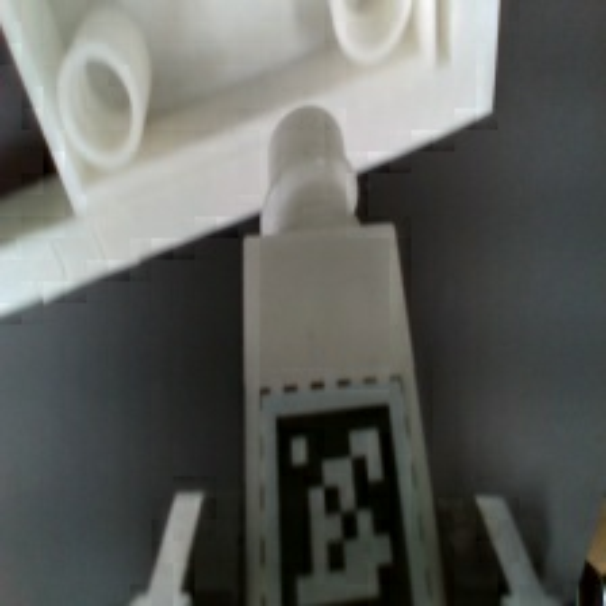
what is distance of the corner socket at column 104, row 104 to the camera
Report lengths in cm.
19.0 centimetres
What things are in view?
White part with hollow tubes, white piece with a marker, gripper fingers, dark surface.
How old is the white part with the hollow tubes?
Can't tell from the photo.
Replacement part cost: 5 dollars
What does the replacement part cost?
The replacement part costs 5 dollars.
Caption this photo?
A white piece with a black-and-white marker and a rounded tip is held near a larger white part.
